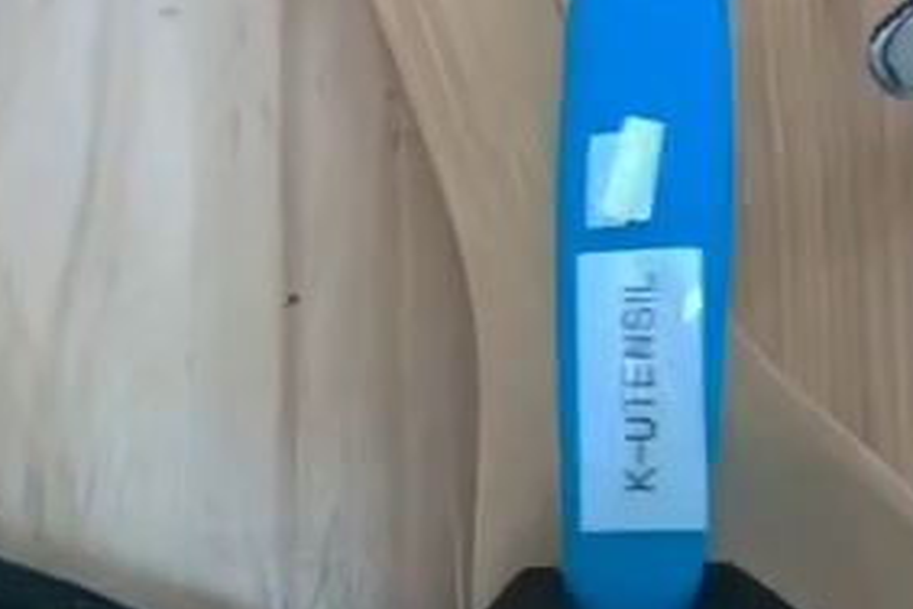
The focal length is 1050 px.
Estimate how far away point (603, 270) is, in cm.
9.6
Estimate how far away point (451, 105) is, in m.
0.12
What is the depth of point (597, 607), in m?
0.09
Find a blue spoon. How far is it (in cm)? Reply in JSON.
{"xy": [645, 199], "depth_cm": 9.6}
